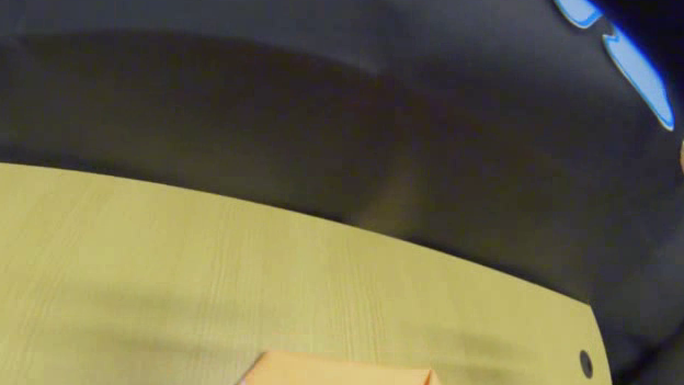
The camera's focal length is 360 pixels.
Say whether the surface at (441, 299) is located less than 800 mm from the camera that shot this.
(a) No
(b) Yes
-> (b) Yes
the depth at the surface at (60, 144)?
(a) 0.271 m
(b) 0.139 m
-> (a) 0.271 m
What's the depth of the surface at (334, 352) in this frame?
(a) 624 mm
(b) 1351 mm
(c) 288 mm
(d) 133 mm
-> (c) 288 mm
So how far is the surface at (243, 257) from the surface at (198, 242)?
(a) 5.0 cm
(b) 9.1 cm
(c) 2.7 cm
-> (a) 5.0 cm
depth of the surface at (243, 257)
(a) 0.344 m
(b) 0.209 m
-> (a) 0.344 m
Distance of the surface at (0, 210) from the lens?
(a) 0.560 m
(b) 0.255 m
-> (b) 0.255 m
